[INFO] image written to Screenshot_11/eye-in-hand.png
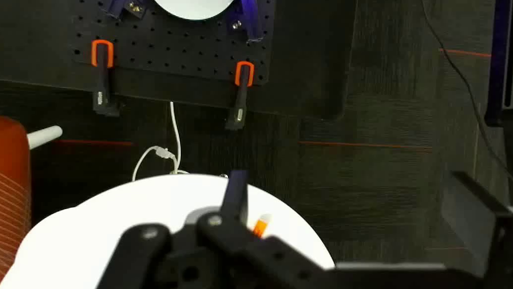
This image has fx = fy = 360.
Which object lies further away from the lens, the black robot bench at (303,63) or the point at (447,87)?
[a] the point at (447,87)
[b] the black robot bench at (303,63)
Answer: a
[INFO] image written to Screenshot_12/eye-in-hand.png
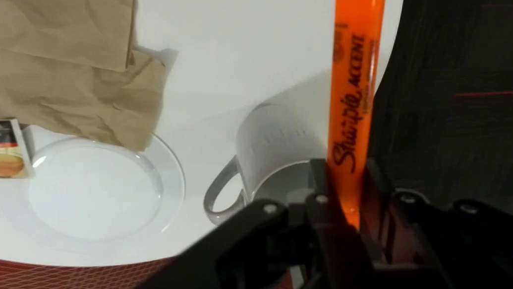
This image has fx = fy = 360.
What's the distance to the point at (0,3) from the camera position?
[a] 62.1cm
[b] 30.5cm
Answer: b
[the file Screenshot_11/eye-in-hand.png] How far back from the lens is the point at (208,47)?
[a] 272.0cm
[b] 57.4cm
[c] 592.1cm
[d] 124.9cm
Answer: b
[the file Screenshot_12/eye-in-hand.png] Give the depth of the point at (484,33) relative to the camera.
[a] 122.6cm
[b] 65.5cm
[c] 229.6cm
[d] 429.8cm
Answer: a
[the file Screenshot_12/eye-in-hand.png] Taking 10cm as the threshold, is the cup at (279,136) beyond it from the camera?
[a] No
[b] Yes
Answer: b
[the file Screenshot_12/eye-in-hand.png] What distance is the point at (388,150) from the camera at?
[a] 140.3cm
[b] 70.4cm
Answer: a
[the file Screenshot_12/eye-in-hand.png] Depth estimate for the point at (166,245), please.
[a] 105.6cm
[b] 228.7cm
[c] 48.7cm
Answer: c
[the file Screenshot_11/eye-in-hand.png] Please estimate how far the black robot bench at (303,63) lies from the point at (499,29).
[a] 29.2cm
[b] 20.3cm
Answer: a
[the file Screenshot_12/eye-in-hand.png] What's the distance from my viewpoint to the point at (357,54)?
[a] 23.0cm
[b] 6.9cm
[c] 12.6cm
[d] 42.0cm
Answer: c
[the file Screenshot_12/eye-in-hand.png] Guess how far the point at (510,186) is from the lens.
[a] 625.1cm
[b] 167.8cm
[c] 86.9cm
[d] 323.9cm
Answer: b
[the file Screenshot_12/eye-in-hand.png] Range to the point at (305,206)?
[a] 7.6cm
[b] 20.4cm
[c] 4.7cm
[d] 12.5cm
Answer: d
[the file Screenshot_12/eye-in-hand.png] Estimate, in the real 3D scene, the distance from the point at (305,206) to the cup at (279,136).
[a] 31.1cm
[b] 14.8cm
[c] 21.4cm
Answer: c
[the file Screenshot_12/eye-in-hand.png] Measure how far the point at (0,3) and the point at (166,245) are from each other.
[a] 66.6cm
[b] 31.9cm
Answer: b
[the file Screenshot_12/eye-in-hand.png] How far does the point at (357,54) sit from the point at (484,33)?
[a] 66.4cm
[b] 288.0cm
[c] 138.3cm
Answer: c
